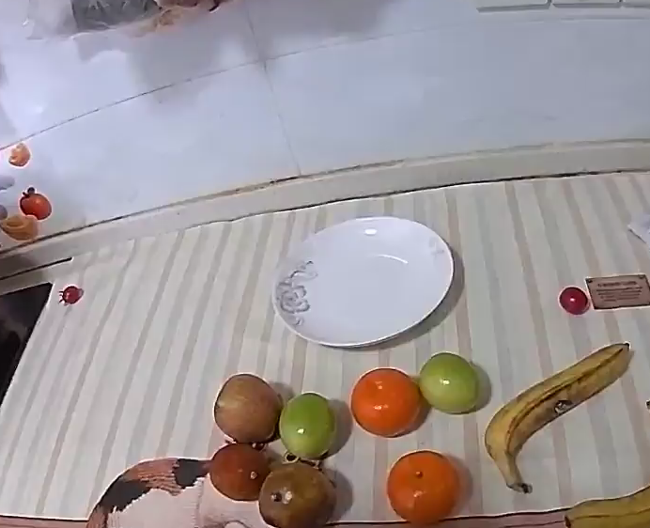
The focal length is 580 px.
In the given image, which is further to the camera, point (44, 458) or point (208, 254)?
point (208, 254)

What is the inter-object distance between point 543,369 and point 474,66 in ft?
1.272

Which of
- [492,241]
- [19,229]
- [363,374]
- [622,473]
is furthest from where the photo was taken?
[19,229]

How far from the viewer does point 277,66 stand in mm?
714

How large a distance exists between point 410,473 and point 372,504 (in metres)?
0.059

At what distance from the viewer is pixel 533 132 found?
743mm

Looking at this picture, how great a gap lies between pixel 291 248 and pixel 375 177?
154mm

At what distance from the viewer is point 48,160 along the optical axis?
82.4 cm

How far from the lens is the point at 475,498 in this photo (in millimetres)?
462

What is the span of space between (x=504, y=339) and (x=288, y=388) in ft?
0.771

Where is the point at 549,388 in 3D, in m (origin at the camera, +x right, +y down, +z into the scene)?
(0.202, 0.109, 0.488)

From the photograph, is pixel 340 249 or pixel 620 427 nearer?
pixel 620 427

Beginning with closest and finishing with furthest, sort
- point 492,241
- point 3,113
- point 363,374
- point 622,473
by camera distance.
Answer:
point 622,473, point 363,374, point 492,241, point 3,113

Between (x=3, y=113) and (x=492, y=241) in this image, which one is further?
(x=3, y=113)

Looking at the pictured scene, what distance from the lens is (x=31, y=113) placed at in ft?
2.510

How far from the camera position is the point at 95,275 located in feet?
2.863

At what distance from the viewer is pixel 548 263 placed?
64.8 cm

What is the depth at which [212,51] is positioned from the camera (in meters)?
0.702

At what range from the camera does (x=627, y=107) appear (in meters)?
0.695

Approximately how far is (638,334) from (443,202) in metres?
0.326

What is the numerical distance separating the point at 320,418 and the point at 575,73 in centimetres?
53.1

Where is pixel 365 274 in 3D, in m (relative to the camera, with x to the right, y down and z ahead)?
(0.049, 0.013, 0.701)

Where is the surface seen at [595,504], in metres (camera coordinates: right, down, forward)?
(0.219, 0.190, 0.404)
